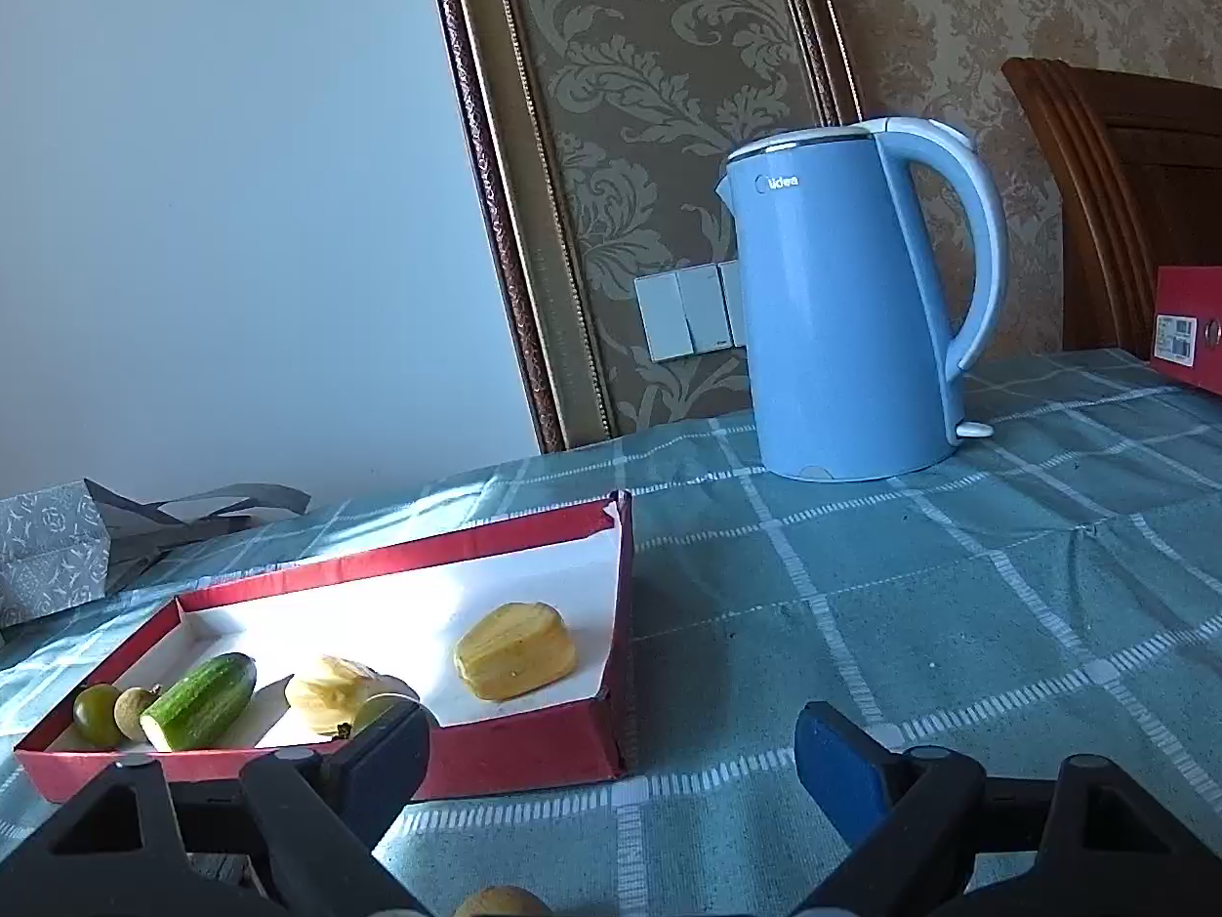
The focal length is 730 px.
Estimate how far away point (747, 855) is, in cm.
19.7
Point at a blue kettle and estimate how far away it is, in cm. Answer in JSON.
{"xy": [855, 357], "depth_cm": 44.0}
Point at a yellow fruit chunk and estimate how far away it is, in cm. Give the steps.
Location: (519, 648)
Opposite edges: (460, 677), (564, 625)
Size in pixels = sqrt((564 - 460)^2 + (677 - 625)^2) = 116 px
True size ≈ 4.9 cm
Distance = focal length * true size / size in pixels = 730 * 4.9 / 116 = 30.8 cm
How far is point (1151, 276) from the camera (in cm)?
62.5
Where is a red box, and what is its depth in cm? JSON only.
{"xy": [547, 745], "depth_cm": 23.5}
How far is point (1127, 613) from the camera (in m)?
0.247
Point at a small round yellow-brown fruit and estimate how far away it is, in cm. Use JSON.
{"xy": [503, 899], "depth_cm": 17.9}
